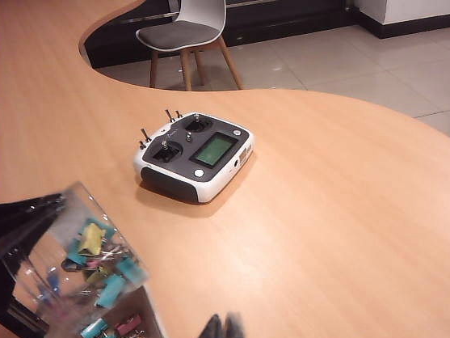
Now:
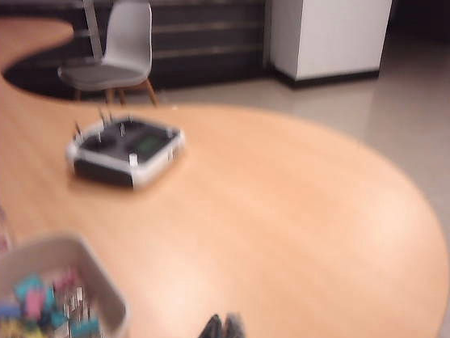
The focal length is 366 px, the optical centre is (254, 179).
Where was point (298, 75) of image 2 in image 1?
[386, 19]
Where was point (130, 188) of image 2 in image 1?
[195, 200]
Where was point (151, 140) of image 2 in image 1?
[218, 141]
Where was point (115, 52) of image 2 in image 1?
[190, 7]
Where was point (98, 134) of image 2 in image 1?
[164, 141]
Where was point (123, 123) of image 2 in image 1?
[189, 122]
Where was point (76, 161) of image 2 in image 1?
[143, 169]
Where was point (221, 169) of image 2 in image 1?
[291, 177]
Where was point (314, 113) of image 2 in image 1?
[402, 65]
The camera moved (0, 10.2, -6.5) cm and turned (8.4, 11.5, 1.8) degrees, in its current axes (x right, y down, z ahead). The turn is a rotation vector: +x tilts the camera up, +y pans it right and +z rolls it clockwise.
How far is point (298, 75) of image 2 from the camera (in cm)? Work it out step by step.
In image 1: (386, 19)
Lens distortion: small
With the camera's turn undone = (386, 19) rotated by (-8.4, -11.5, -1.8) degrees = (299, 83)
Shift in y = 83 - 75 = 8 px, too small to triangulate
Depth ≈ 350.6 cm
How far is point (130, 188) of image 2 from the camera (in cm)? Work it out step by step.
In image 1: (195, 200)
Lens distortion: small
With the camera's turn undone = (195, 200) rotated by (-8.4, -11.5, -1.8) degrees = (115, 261)
Shift in y = 261 - 188 = 73 px
Pixels from centre = 261 - 179 = 82 px
Depth = (focal length * move down - pixels from centre * move ahead) / shift = (366 * 10.2 - 82 * (-6.5)) / 73 = (3733.2 - (-533)) / 73 = 4266.2 / 73 = 58.4 cm
